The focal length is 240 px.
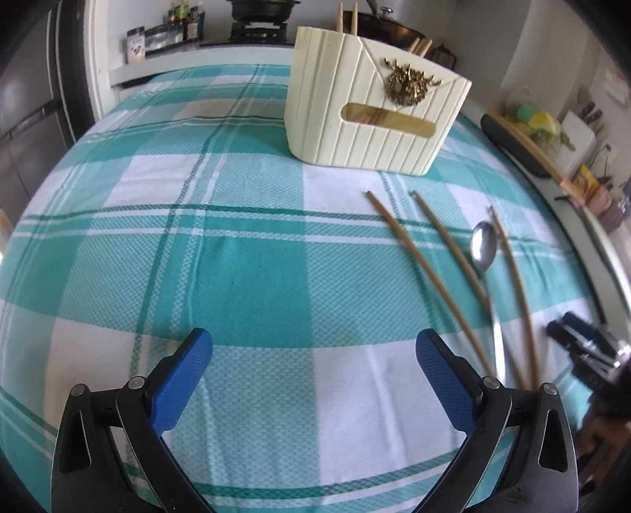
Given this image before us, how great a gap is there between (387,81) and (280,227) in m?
0.14

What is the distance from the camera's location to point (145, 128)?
8.83 inches

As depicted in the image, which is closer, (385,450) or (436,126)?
(385,450)

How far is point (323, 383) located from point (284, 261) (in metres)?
0.07

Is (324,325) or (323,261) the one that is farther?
(323,261)

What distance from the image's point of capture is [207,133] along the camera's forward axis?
0.738 feet

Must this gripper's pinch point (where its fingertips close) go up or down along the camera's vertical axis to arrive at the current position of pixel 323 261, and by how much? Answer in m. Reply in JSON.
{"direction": "up", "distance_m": 0.034}

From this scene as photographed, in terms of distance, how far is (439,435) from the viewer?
0.10 metres

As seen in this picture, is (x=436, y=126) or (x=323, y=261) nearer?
(x=323, y=261)

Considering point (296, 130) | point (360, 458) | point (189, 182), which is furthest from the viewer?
point (296, 130)

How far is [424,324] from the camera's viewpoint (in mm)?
140

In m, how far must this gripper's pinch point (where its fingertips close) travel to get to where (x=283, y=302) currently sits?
0.02

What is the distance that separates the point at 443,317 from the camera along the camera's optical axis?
0.14m

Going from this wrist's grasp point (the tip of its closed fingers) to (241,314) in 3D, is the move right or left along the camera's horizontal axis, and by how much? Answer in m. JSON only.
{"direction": "left", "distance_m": 0.038}

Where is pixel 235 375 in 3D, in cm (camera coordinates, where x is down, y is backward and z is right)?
(5.6, -10.6, -3.8)

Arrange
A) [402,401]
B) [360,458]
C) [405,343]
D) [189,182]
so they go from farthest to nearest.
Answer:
[189,182] > [405,343] > [402,401] > [360,458]

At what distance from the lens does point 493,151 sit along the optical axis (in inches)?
16.51

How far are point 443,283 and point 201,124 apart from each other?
301mm

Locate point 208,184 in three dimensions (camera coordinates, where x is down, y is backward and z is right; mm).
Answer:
(-62, -177, -85)

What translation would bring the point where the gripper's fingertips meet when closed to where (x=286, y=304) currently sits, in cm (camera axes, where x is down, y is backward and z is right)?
(-1.1, -0.3, -1.5)

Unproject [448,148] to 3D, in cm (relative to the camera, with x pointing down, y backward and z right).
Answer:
(-18.4, -32.4, 22.3)

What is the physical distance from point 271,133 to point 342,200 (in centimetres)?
12.5

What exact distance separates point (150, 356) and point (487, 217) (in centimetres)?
33.5

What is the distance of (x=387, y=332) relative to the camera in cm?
13.3

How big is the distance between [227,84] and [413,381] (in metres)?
0.50

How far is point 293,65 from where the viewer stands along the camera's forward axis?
195 mm

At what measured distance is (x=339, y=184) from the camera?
0.20 meters
